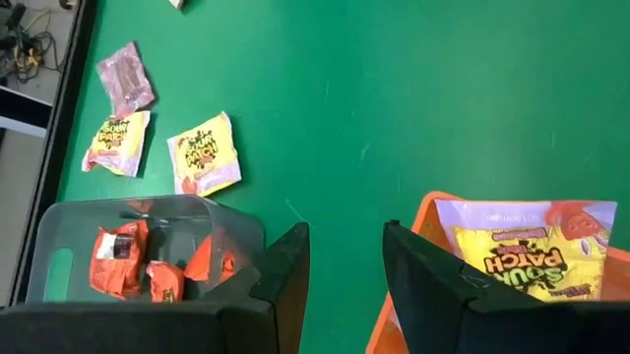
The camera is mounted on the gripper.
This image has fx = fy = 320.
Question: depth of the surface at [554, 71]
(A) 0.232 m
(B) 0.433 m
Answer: (A) 0.232 m

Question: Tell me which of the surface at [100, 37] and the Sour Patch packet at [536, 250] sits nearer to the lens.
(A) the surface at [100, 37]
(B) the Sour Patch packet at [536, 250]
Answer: (B) the Sour Patch packet at [536, 250]

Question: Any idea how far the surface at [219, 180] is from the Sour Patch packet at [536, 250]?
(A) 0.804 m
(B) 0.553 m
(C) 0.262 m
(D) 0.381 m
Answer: (C) 0.262 m

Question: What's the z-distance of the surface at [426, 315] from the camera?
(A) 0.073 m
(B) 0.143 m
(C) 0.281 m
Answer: (A) 0.073 m

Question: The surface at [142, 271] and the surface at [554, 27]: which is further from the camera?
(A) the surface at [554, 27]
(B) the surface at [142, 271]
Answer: (B) the surface at [142, 271]

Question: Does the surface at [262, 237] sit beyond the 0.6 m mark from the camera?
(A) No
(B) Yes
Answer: (A) No

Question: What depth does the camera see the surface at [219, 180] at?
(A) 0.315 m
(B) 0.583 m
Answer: (A) 0.315 m

